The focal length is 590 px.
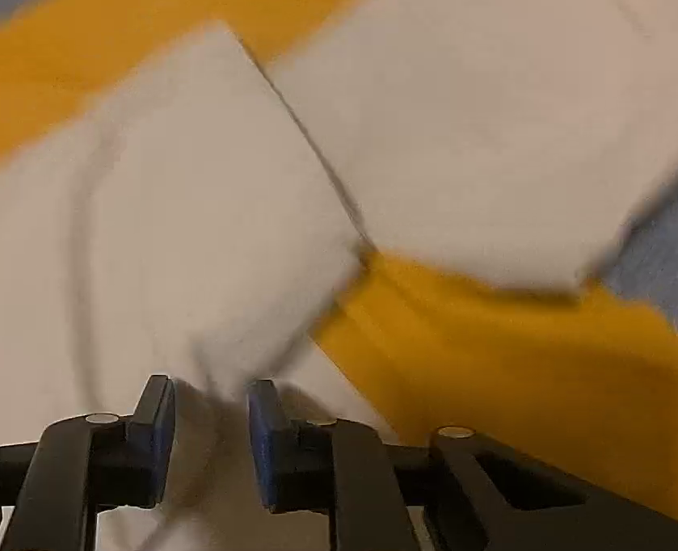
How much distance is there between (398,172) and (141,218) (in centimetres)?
8.3

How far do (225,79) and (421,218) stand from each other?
0.09m

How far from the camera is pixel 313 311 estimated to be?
0.16m

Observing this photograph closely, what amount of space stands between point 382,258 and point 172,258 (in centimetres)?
6.2

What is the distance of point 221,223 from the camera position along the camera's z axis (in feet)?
0.59

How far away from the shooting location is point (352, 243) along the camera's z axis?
0.558 ft

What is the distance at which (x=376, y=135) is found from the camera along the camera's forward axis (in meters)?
0.19

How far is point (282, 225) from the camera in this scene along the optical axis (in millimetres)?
174

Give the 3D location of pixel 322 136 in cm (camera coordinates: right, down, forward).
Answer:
(-0.5, -4.5, 19.4)

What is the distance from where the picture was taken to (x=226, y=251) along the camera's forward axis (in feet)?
0.57

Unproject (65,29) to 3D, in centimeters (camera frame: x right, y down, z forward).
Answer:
(-13.1, -12.3, 26.2)

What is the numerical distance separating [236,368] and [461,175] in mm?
86

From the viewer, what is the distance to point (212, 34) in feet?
0.72

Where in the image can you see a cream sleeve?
[581, 73]

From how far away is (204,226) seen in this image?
0.18 metres
